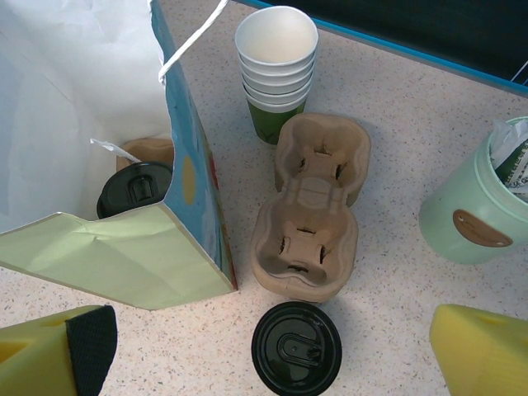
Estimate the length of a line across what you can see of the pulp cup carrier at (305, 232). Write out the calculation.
Actual size ≈ 21.8 cm
Edges: (295, 299), (324, 114)
Apparent size = √((324 - 295)² + (299 - 114)²) = 187 px
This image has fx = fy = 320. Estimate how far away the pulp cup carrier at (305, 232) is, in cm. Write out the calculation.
Depth = focal length × actual size / apparent size = 320 × 21.8 / 187 = 37.3 cm
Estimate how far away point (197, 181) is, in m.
0.215
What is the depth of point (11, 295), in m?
0.407
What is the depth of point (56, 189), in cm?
27.5
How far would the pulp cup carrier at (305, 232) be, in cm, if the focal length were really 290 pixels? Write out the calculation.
Depth = focal length × actual size / apparent size = 290 × 21.8 / 187 = 33.8 cm
